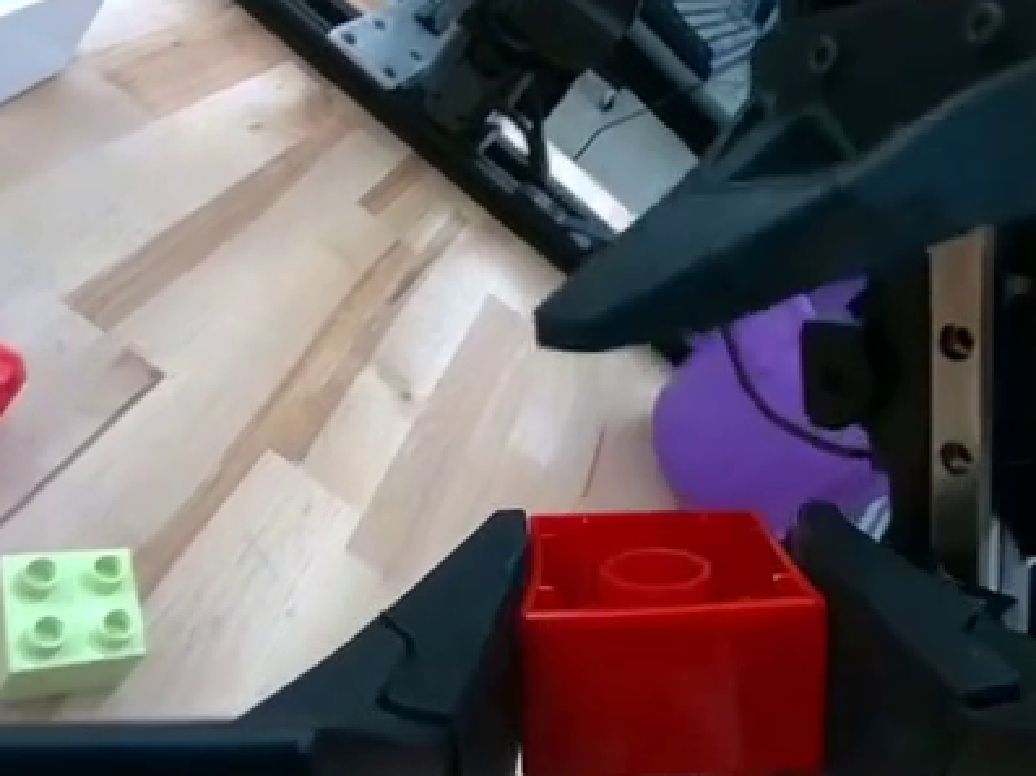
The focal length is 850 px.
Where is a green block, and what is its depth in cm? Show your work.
Position in the image: (61, 595)
Edges: (59, 554), (67, 694)
Apparent size = sqrt((67 - 59)^2 + (694 - 554)^2) = 140 px
Physical size ≈ 3.6 cm
Distance = focal length * physical size / apparent size = 850 * 3.6 / 140 = 21.9 cm
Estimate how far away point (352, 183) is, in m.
0.467
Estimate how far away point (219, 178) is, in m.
0.395
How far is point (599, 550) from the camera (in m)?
0.105
